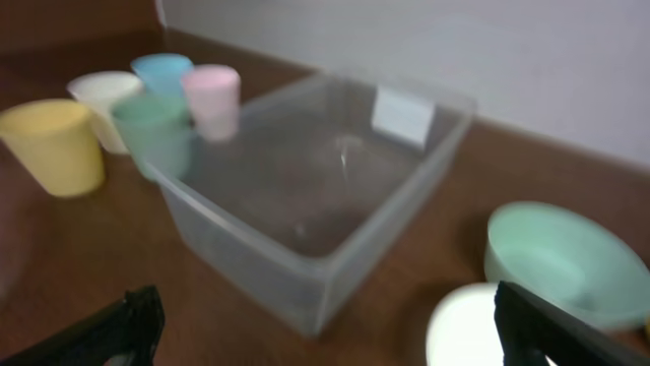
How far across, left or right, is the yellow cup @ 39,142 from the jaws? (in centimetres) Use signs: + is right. -26.8
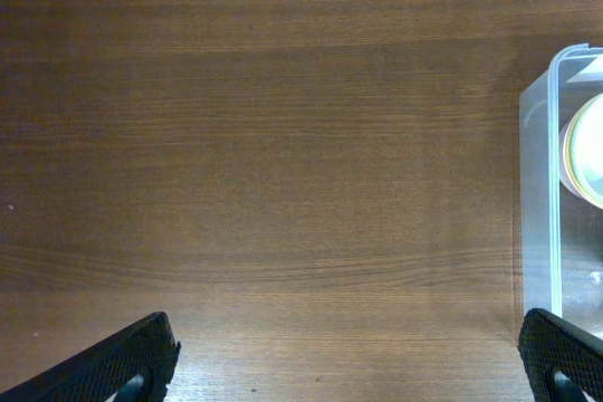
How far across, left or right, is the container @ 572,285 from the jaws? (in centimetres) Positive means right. 24.3
